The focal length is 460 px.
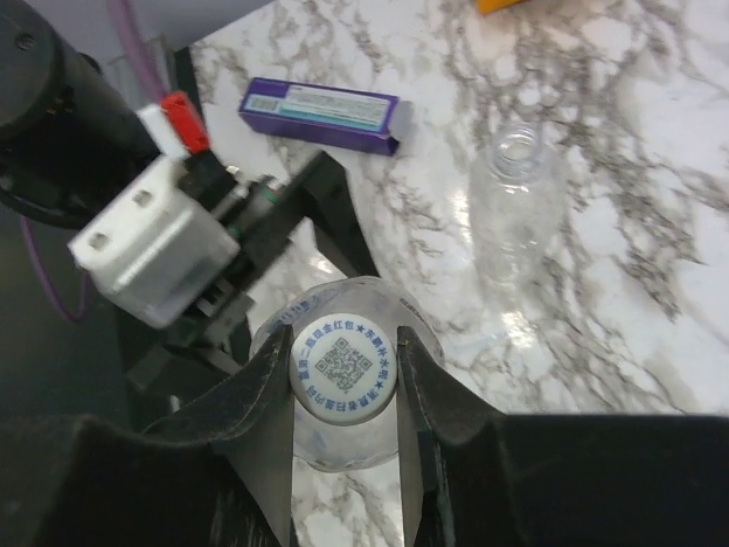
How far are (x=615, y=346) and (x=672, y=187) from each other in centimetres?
15.5

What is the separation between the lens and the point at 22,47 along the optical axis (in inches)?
6.46

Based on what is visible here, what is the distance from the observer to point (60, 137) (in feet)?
0.60

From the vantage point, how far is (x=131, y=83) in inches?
25.13

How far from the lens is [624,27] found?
18.07 inches

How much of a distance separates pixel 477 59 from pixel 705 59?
0.702 ft

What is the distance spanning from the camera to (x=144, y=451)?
33 mm

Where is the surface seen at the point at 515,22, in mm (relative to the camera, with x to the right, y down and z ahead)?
(165, -273, 496)

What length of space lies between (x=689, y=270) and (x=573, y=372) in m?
0.13

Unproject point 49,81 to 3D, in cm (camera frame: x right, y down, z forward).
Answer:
(-11.3, -6.9, 16.4)

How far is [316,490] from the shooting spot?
6.6cm

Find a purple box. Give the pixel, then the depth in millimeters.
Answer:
[325,110], 487 millimeters

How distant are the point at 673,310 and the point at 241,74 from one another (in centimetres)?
55.0

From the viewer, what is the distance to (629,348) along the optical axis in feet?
1.26

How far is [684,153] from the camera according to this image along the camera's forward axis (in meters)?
0.41

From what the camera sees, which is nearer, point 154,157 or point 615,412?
point 154,157

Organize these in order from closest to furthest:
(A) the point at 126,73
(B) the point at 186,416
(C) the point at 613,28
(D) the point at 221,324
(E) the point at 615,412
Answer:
(B) the point at 186,416 < (D) the point at 221,324 < (E) the point at 615,412 < (C) the point at 613,28 < (A) the point at 126,73

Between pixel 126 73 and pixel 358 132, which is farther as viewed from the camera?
pixel 126 73

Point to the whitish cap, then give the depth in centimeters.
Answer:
[344, 367], 10.6 centimeters
